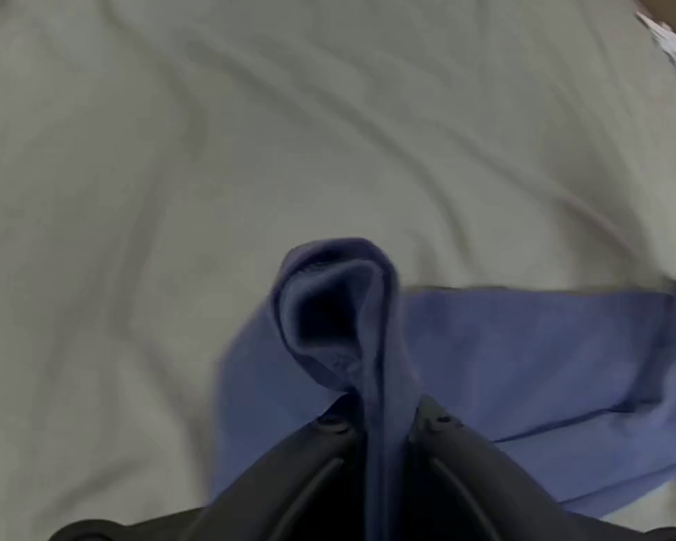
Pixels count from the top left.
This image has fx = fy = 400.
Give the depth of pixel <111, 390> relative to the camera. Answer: approximately 8.3 in
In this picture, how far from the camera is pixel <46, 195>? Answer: approximately 9.8 in
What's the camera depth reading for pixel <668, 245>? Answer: approximately 12.6 in
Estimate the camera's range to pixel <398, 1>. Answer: approximately 15.5 in
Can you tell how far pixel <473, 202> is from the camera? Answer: approximately 11.7 in
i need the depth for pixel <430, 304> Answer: approximately 10.1 in
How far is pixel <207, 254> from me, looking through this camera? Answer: approximately 9.9 in
